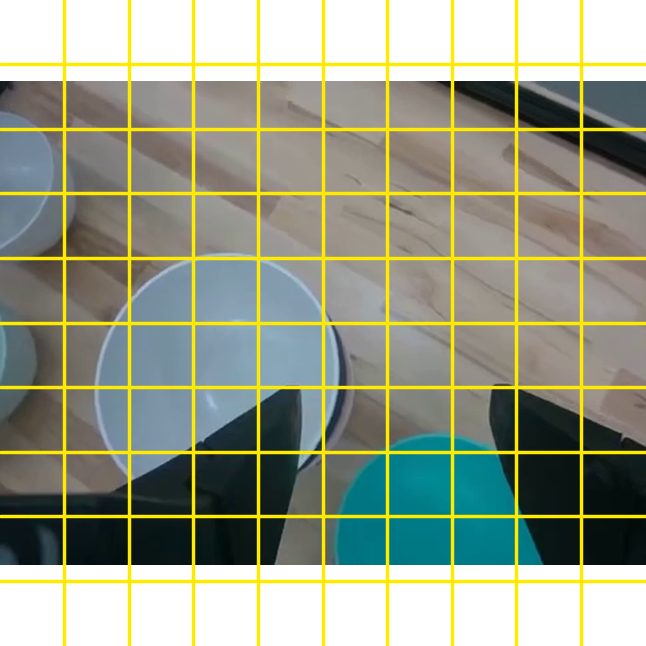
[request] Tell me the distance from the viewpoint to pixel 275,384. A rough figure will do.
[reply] 34 centimetres or so.
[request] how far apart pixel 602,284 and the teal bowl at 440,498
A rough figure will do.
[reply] Close to 25 centimetres.
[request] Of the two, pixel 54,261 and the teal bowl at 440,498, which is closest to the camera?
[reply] The teal bowl at 440,498, by the look of it.
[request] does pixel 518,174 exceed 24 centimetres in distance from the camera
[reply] Yes.
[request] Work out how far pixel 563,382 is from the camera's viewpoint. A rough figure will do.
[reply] Somewhere near 38 centimetres.
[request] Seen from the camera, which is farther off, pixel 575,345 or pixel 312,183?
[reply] I'd go with pixel 312,183.
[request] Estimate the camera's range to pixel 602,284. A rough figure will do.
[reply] Depth: 39 centimetres.
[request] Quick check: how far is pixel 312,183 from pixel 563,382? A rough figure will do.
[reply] It comes to 31 centimetres.
